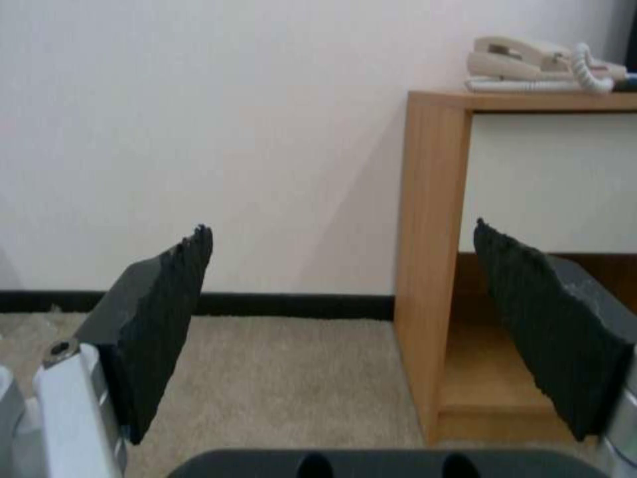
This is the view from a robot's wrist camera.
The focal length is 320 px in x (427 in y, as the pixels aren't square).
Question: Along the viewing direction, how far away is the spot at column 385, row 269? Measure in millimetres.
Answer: 842

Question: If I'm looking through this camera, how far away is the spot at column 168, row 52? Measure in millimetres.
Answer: 693

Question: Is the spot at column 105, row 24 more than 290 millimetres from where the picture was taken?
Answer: yes

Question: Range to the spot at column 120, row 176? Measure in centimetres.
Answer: 78.1

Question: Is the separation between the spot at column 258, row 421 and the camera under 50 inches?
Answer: yes

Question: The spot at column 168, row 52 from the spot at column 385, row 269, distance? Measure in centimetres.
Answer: 63.1

